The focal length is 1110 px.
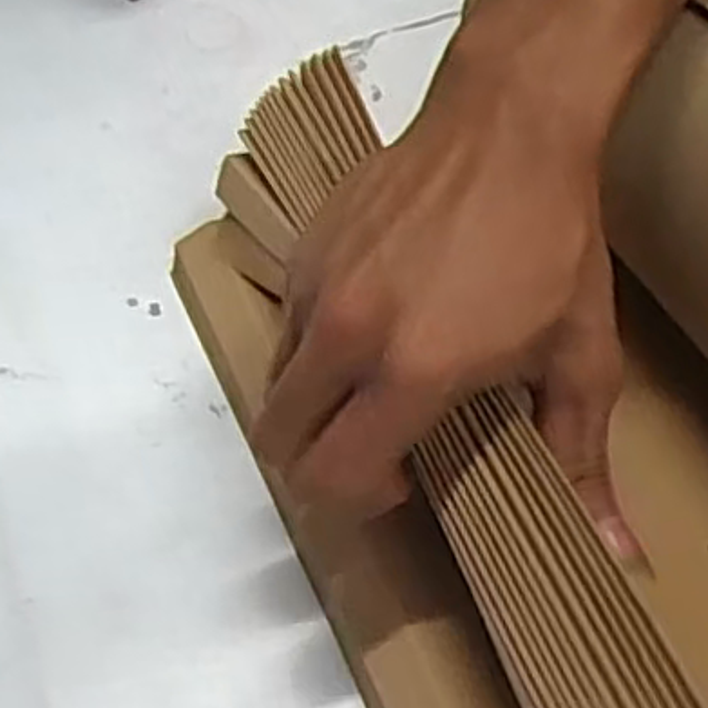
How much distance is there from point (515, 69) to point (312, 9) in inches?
10.65

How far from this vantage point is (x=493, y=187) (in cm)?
31.4

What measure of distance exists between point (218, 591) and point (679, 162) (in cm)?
21.1

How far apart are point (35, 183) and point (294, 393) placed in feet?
0.739

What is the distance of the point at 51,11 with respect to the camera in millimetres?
553

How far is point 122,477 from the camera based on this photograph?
0.410 m

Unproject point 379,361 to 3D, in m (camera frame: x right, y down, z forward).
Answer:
(0.007, 0.002, 0.307)

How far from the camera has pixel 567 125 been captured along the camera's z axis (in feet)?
1.028

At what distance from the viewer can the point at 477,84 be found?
0.327 m

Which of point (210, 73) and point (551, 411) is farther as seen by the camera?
point (210, 73)

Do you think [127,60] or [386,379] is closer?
[386,379]

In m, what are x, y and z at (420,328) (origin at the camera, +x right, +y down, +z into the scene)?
(0.018, -0.007, 0.306)

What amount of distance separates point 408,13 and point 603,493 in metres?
0.323

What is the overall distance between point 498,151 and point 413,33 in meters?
0.264

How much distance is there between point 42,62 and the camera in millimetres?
532

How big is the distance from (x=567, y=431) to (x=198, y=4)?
0.337 m

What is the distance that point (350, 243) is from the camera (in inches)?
12.84

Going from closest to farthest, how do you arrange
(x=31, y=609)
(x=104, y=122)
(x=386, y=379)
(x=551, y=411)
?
1. (x=386, y=379)
2. (x=551, y=411)
3. (x=31, y=609)
4. (x=104, y=122)

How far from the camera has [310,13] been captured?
0.565 m

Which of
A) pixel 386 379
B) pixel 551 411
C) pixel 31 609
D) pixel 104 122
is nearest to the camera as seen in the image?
pixel 386 379

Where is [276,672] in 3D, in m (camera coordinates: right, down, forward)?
(-0.026, 0.106, 0.370)

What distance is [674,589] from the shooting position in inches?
14.81

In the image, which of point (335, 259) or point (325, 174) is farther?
point (325, 174)
